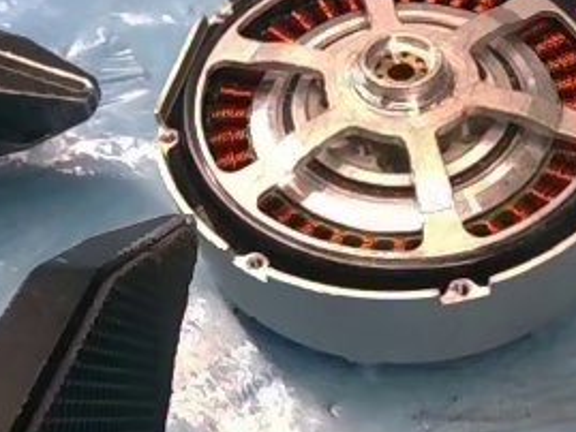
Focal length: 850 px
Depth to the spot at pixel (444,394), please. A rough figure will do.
I'd say 16 cm.
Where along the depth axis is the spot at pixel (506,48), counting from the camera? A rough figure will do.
That's 17 cm.
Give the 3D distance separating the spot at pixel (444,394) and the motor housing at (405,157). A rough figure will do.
Just about 5 cm.
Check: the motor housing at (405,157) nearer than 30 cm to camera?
Yes
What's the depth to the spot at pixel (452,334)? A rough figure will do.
15 cm from the camera.
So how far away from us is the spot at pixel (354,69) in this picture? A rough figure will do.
The camera is 17 cm from the spot at pixel (354,69).
